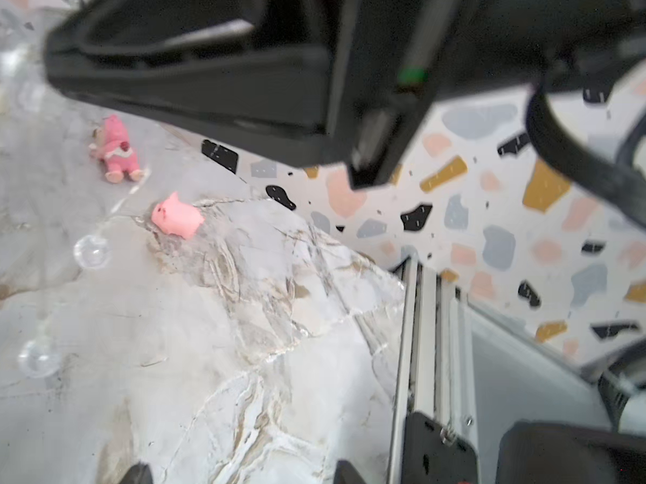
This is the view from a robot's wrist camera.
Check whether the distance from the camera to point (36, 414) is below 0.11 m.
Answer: no
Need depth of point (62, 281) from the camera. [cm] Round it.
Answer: 24 cm
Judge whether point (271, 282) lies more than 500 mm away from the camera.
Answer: no
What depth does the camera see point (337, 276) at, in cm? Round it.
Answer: 43 cm
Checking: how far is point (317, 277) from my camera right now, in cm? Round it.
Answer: 41 cm
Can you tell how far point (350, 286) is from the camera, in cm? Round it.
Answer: 43 cm
